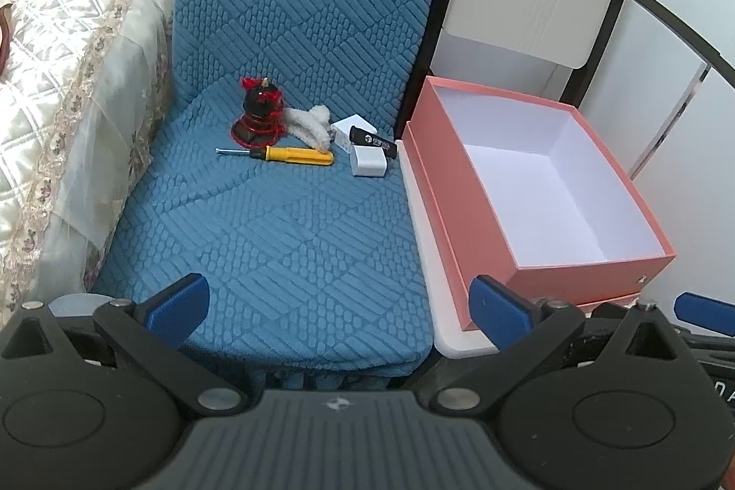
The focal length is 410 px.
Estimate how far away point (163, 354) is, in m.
0.070
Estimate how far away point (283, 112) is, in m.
0.598
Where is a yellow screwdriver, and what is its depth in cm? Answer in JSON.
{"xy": [294, 155], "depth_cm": 55.6}
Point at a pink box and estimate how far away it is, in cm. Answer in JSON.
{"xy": [529, 202], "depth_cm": 60.2}
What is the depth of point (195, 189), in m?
0.497
